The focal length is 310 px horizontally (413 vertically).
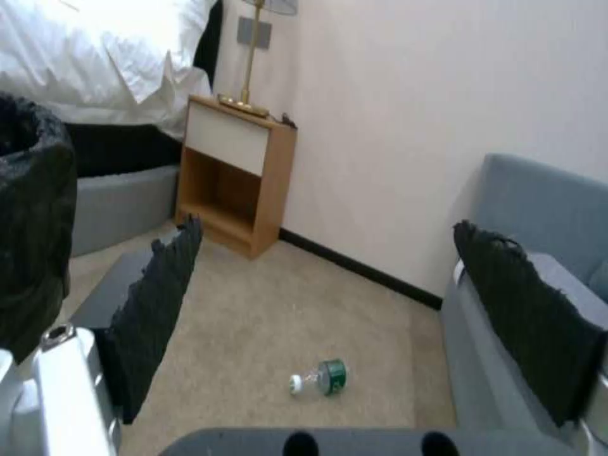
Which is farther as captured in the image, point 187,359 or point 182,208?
point 182,208

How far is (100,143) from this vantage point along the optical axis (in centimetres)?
100.0

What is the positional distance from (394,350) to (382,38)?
996 mm

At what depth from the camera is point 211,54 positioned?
5.103 ft

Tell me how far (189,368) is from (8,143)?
52.3 cm

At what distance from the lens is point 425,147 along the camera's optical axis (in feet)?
4.48

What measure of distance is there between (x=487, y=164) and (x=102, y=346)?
55.50 inches

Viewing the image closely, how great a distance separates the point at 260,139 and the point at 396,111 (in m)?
0.62

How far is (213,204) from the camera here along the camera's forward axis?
1.54 meters

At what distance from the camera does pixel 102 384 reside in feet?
0.23

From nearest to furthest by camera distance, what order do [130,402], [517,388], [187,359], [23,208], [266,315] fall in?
[130,402] → [23,208] → [517,388] → [187,359] → [266,315]

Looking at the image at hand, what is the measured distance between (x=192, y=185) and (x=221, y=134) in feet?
0.95

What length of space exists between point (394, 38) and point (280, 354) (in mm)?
1111

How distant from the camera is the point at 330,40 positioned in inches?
56.28

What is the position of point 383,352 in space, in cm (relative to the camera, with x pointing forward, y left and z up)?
(104.2, -26.6, -31.6)

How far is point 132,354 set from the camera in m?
0.08

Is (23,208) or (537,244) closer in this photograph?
(23,208)

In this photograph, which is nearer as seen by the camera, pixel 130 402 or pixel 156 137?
pixel 130 402

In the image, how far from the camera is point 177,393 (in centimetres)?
68.8

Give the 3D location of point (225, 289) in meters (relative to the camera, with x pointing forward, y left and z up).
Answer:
(1.083, 0.277, -0.161)

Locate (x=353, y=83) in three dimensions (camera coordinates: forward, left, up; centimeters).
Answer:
(142.2, -22.6, 50.2)

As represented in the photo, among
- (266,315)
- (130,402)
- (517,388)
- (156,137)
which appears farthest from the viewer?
(156,137)

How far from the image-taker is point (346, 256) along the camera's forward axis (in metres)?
1.53
